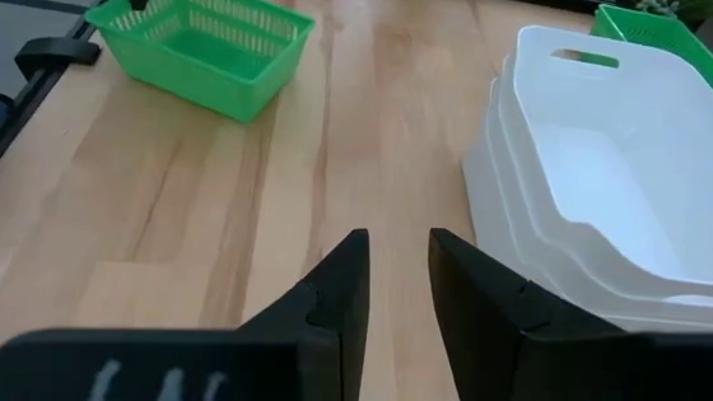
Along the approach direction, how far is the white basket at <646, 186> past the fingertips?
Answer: Roughly 195mm
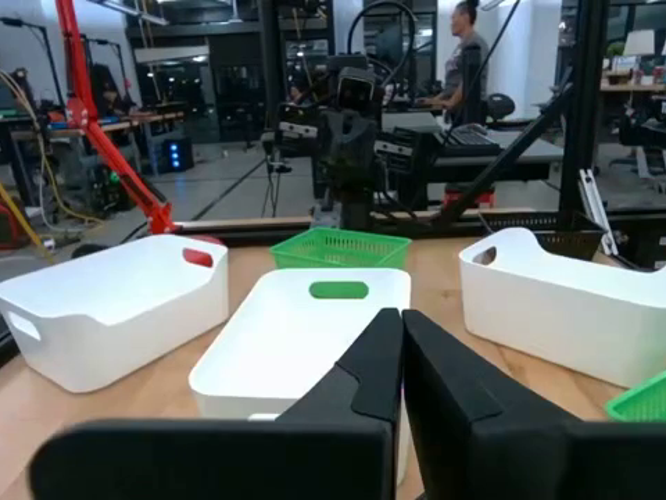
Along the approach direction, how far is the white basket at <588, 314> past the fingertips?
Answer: Roughly 231mm
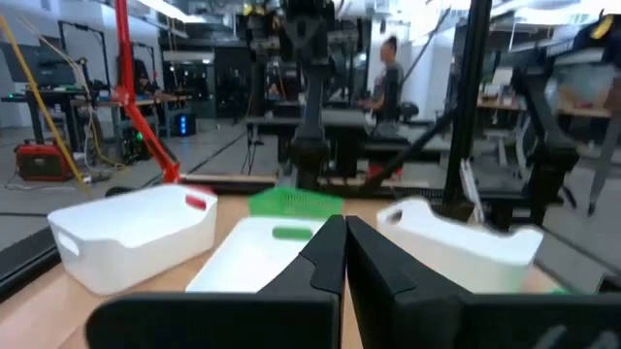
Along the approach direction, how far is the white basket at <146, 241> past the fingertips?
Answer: Roughly 250mm
